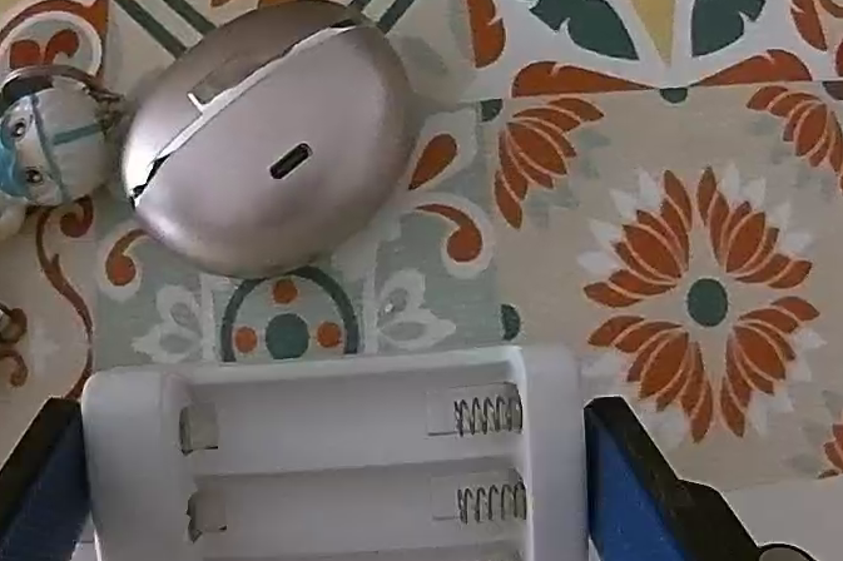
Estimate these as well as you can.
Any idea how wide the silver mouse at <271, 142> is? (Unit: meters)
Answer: about 0.061 m
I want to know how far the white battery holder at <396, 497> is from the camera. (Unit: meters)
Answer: about 0.110 m
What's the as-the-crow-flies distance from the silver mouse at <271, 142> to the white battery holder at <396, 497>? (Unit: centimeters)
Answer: about 6.9 cm
